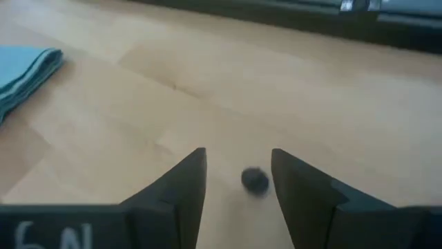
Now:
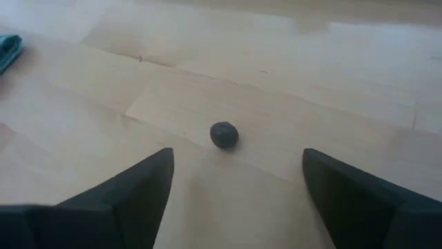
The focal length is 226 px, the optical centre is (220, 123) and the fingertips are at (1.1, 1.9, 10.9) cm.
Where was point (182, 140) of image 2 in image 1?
[211, 177]
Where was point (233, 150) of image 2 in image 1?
[261, 194]
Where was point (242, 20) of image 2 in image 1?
[272, 59]
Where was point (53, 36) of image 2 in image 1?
[91, 53]
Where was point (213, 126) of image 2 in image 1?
[245, 171]
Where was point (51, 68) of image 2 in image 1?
[87, 85]
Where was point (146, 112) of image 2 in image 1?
[178, 143]
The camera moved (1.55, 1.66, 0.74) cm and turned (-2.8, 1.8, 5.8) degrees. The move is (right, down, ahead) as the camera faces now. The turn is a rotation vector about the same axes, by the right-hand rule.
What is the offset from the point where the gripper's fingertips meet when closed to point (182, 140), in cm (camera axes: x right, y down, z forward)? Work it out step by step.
Match in image 1: (211, 177)
Lens distortion: small
Corrected for the turn = (211, 177) rotated by (2.8, -1.8, -5.8) degrees = (209, 167)
Parallax in x = 209 - 182 = 27 px
Pixels from centre = 209 - 220 = -11 px
Depth = (focal length * move right - pixels from centre * move ahead) / parallax = (226 * 1.55 - (-11) * 0.74) / 27 = (350.3 - (-8.14)) / 27 = 358.44 / 27 = 13.3 cm
Right of the camera = (x - centre x) * depth / focal length = (182 - 220) * 13.3 / 226 = -2.2 cm
Down from the camera = (y - centre y) * depth / focal length = (140 - 123) * 13.3 / 226 = 1.0 cm
Offset = (right, down, depth) - fingertips = (-2.2, 1.0, 13.3) - (1.1, 1.9, 10.9) = (-3.3, -0.9, 2.4) cm
Is that point where the fingertips would close? no
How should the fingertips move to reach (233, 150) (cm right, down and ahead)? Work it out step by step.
Match in image 1: (261, 194)
Lens distortion: small
Corrected for the turn = (261, 194) rotated by (2.8, -1.8, -5.8) degrees = (259, 178)
Parallax in y = 178 - 150 = 28 px
Pixels from centre = 178 - 123 = 55 px
Depth = (focal length * move down - pixels from centre * move ahead) / parallax = (226 * 1.66 - 55 * 0.74) / 28 = (375.16 - 40.7) / 28 = 334.46 / 28 = 11.9 cm
Right of the camera = (x - centre x) * depth / focal length = (233 - 220) * 11.9 / 226 = 0.7 cm
Down from the camera = (y - centre y) * depth / focal length = (150 - 123) * 11.9 / 226 = 1.4 cm
Offset = (right, down, depth) - fingertips = (0.7, 1.4, 11.9) - (1.1, 1.9, 10.9) = (-0.4, -0.5, 1.0) cm
Is that point where the fingertips would close? maybe
